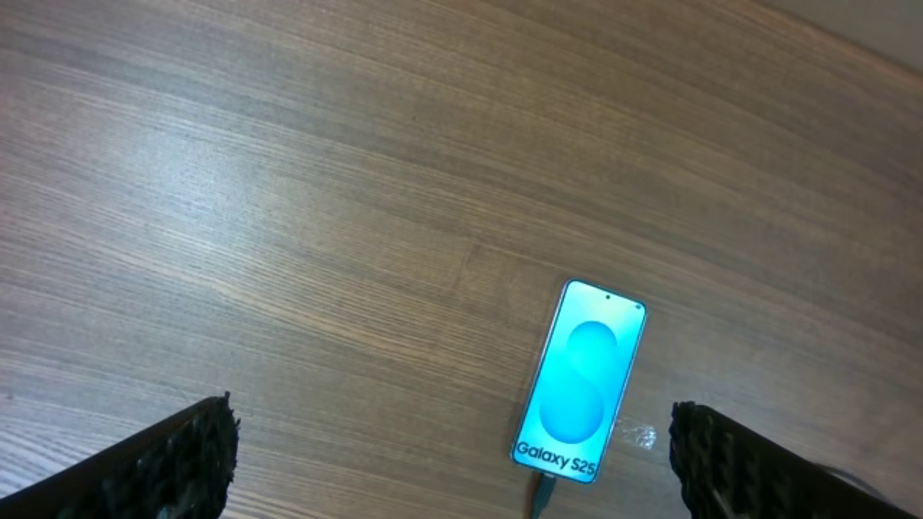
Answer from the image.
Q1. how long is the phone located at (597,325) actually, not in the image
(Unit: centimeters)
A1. 14.7 centimeters

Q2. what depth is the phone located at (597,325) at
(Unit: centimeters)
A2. 36.2 centimeters

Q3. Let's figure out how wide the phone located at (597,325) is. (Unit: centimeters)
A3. 6.9 centimeters

